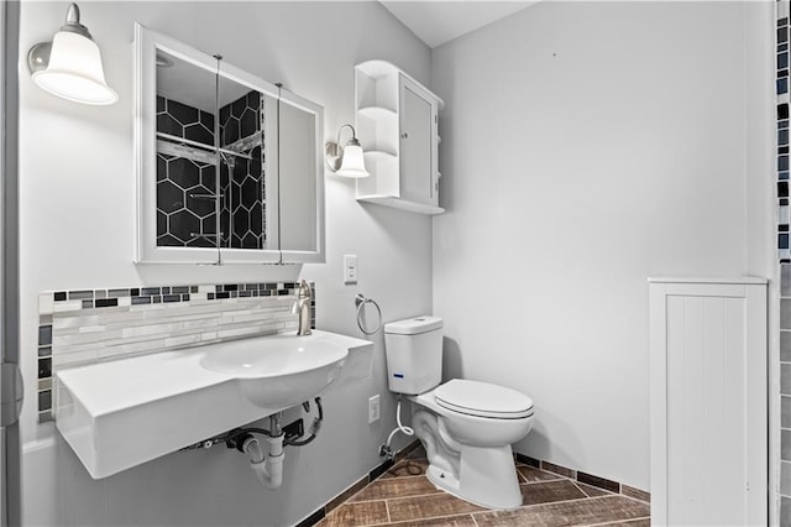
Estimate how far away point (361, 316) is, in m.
1.912
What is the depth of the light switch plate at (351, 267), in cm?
187.5
